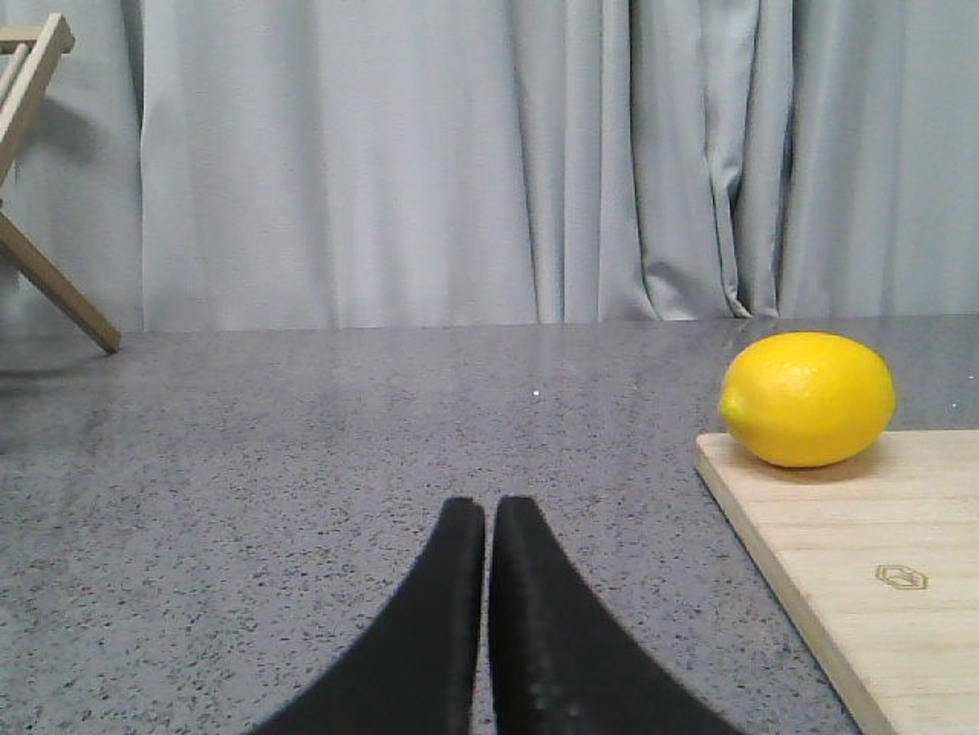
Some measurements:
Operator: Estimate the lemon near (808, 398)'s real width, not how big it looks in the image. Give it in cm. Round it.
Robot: 8 centimeters
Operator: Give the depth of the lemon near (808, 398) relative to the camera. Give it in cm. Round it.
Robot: 34 centimeters
